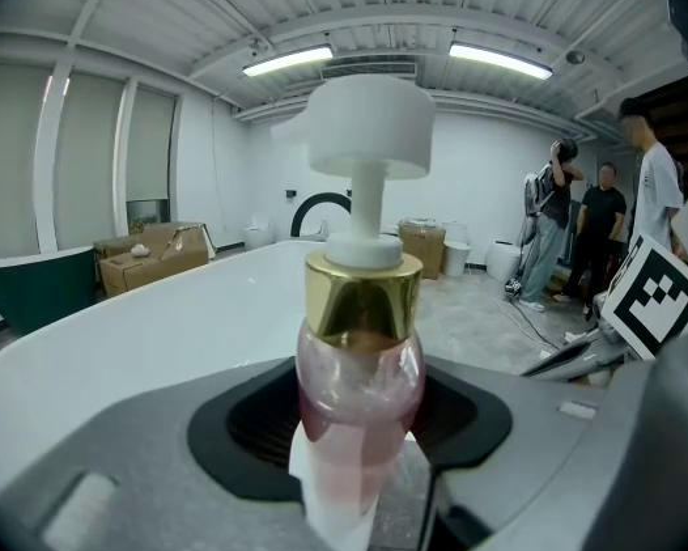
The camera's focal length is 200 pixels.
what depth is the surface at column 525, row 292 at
The depth is 1.72 m.
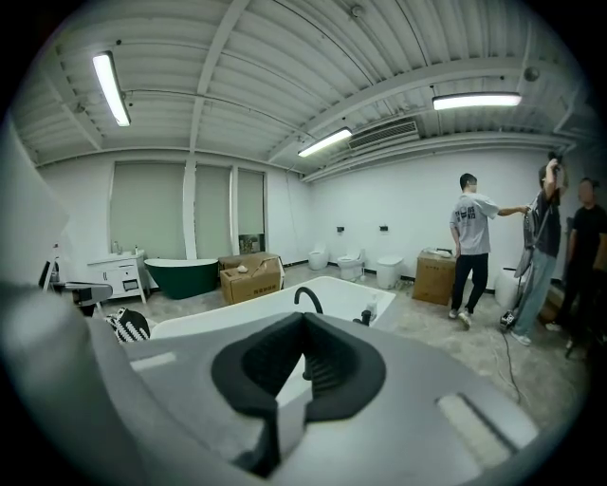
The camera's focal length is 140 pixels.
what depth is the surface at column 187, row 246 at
The depth is 2.41 m.
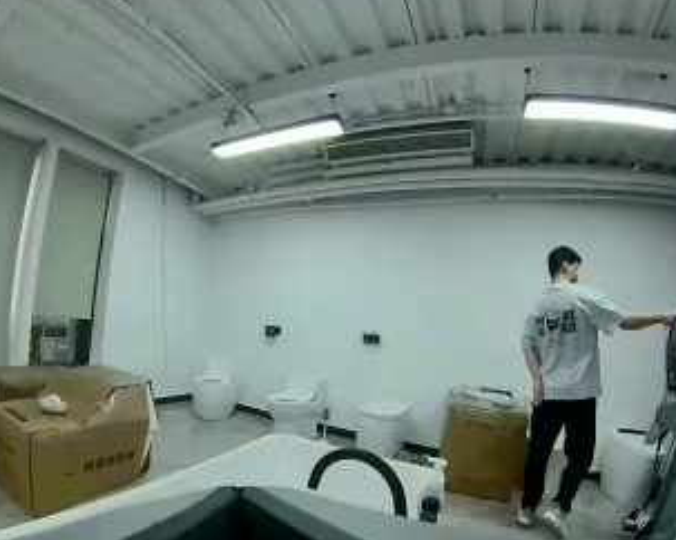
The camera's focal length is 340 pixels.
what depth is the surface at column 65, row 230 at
The depth is 2.59 m.
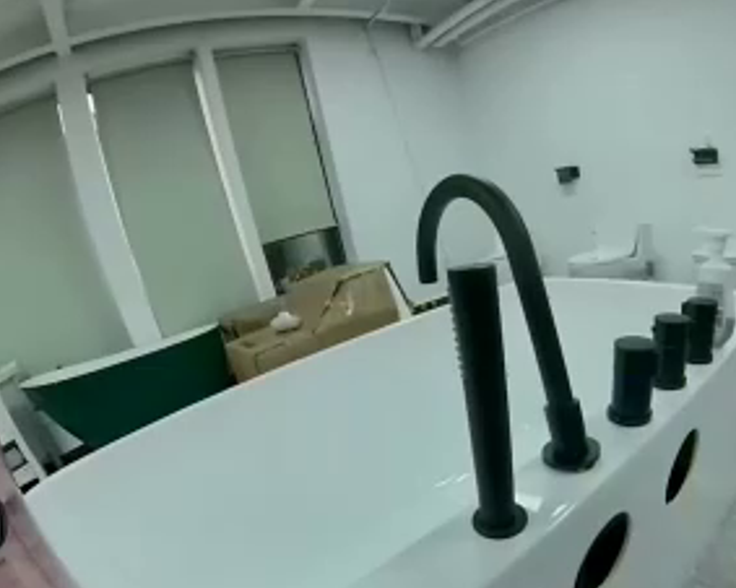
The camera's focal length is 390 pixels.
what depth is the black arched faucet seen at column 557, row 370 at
The depth is 0.31 m.
